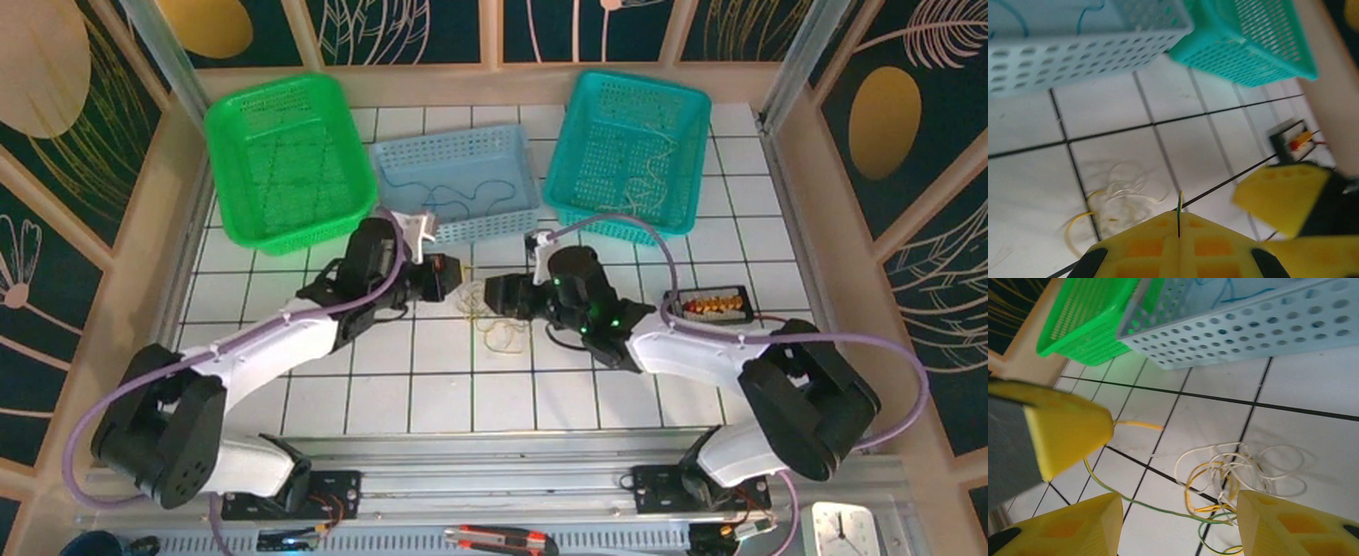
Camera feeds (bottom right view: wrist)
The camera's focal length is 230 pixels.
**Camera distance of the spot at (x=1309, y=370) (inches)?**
Around 8.1 inches.

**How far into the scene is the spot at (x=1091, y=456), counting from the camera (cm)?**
Around 35.1 centimetres.

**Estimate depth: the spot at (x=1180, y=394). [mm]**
Around 291 millimetres.

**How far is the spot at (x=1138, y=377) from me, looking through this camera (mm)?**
Around 360 millimetres.

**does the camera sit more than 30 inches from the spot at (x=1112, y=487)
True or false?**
False.

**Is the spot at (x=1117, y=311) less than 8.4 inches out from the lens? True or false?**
False.

